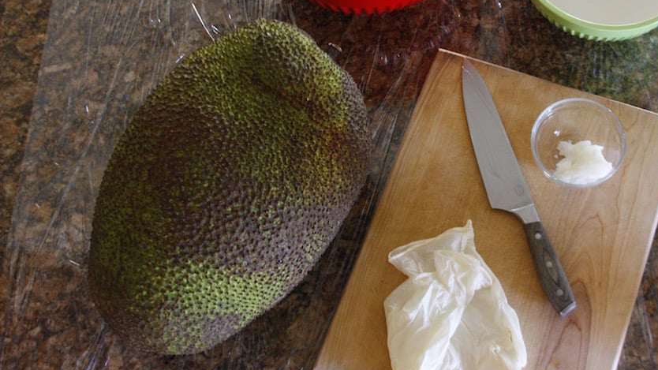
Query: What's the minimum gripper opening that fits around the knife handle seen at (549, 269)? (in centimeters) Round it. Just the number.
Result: 3
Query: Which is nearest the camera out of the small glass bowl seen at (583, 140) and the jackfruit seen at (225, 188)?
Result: jackfruit
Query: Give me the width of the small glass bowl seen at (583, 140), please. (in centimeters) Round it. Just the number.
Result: 10
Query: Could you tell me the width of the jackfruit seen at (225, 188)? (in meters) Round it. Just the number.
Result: 0.22
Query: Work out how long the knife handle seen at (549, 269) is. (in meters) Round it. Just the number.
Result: 0.10
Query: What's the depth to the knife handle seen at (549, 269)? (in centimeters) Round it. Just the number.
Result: 100
